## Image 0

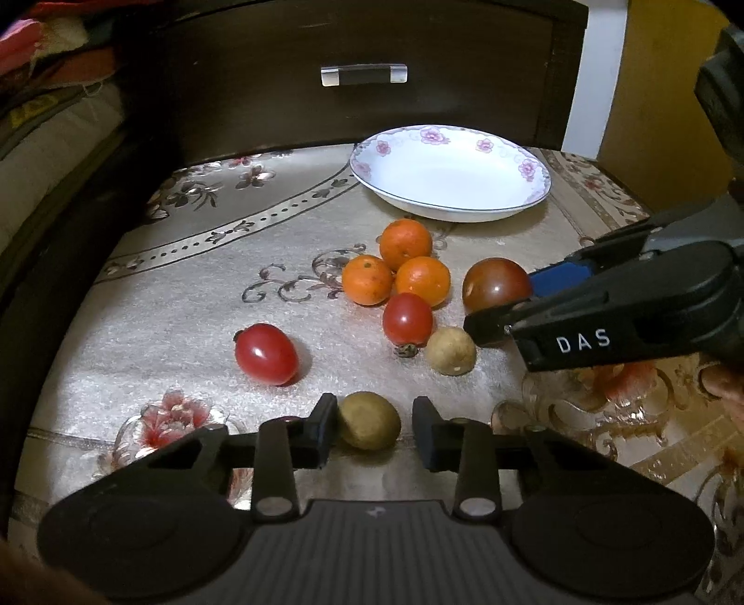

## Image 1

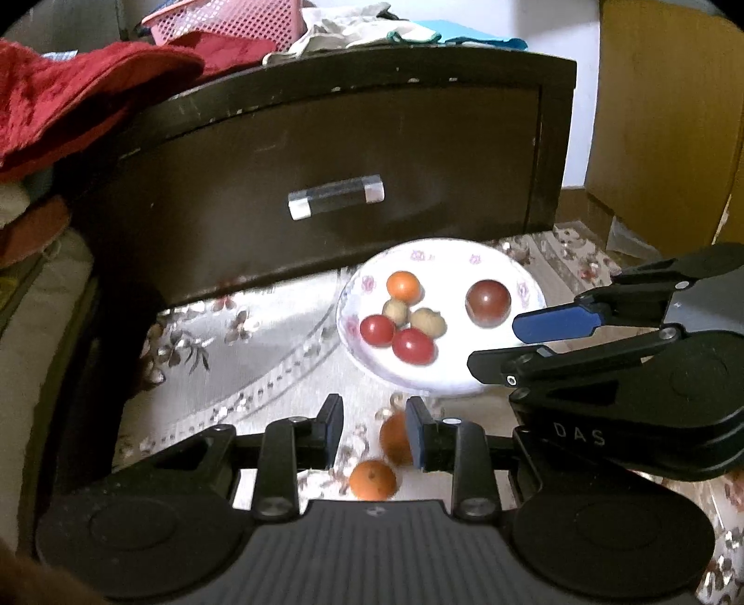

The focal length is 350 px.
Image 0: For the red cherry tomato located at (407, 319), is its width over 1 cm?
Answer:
yes
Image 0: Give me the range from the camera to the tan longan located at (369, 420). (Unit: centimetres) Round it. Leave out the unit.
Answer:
14
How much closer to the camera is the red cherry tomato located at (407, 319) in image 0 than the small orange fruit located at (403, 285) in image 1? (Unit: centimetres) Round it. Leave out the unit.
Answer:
13
